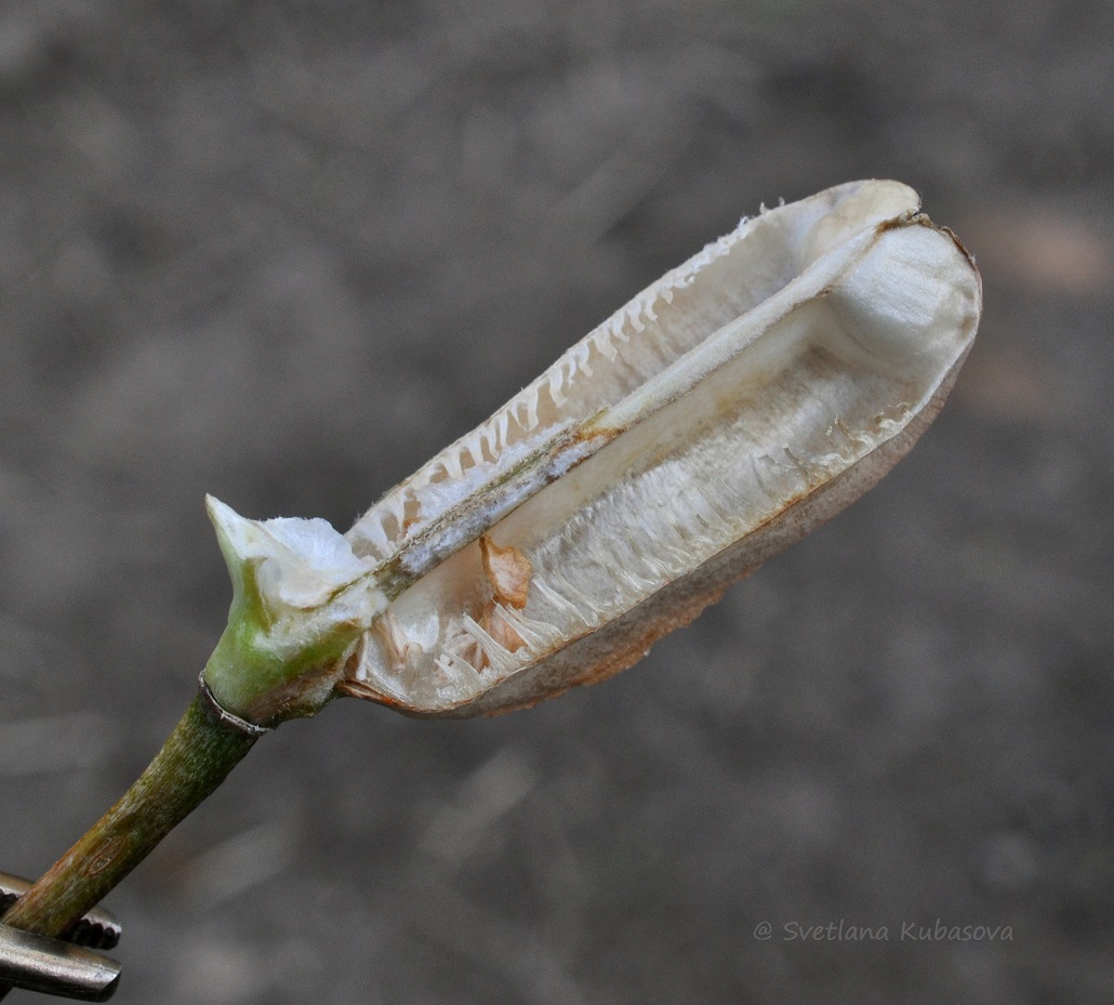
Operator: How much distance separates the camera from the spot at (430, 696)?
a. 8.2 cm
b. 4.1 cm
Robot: a
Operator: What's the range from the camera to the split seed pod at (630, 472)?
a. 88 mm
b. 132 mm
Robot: a
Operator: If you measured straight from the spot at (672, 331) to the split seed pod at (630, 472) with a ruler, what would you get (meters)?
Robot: 0.010 m.
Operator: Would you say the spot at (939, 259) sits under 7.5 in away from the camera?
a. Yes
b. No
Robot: a
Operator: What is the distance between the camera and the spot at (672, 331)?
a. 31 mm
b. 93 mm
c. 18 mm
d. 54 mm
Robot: b
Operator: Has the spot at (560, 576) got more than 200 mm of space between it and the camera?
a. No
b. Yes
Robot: a
